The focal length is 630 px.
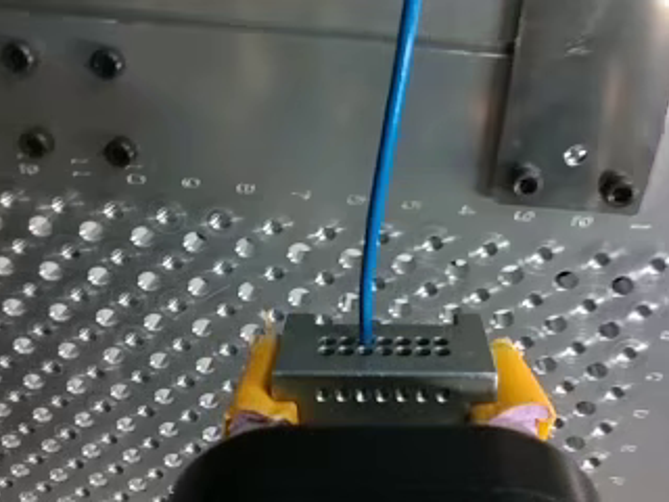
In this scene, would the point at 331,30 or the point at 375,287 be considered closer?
the point at 331,30

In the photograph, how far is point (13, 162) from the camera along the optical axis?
0.239 m

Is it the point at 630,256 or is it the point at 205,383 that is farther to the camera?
the point at 205,383

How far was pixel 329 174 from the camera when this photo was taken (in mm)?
222

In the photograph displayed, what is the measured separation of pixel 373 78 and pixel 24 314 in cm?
17.8

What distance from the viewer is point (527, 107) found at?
19.7 centimetres

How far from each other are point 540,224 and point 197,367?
154 millimetres

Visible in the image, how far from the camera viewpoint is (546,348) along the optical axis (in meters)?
0.243

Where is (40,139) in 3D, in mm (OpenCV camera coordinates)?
(-102, -39, 228)

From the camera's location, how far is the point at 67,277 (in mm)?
261

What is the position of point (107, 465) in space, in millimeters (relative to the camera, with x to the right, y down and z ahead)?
(-110, 104, 312)

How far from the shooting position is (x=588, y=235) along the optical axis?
0.715 feet

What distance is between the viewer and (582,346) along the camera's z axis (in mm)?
241

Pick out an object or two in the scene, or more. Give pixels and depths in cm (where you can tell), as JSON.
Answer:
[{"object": "flat metal plate", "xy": [588, 95], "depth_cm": 19.2}, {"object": "blue cable", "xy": [389, 157]}, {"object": "table", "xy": [86, 272], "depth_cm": 25.8}, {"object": "connector", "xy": [385, 367]}]

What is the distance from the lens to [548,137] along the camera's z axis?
200 millimetres

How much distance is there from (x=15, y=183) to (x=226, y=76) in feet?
0.308

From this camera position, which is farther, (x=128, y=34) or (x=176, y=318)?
(x=176, y=318)

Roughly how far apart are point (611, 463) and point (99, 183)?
0.239 metres
